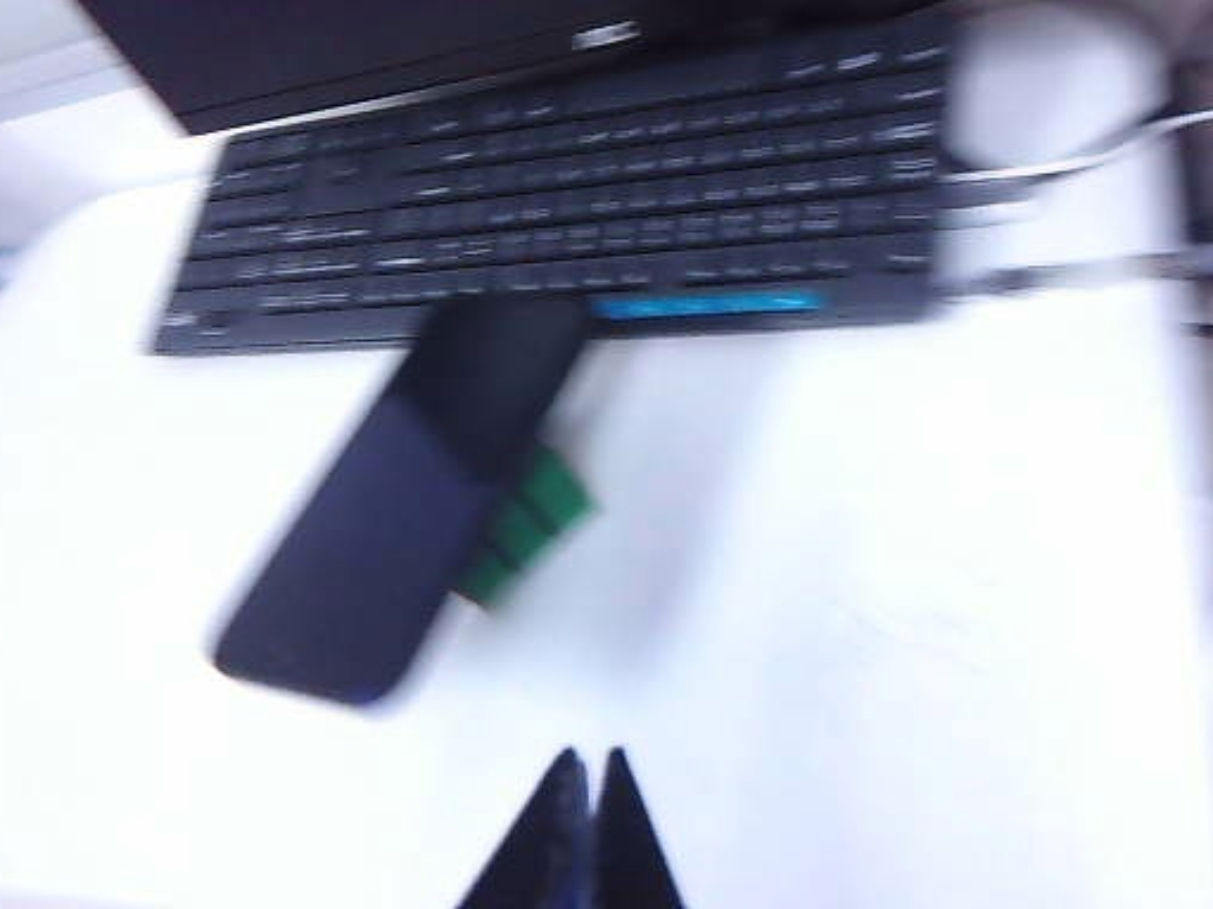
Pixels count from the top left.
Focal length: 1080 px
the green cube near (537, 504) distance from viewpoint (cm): 40.0
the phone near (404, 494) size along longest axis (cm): 16.3
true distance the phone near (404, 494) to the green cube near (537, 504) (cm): 5.2
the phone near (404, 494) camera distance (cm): 36.9
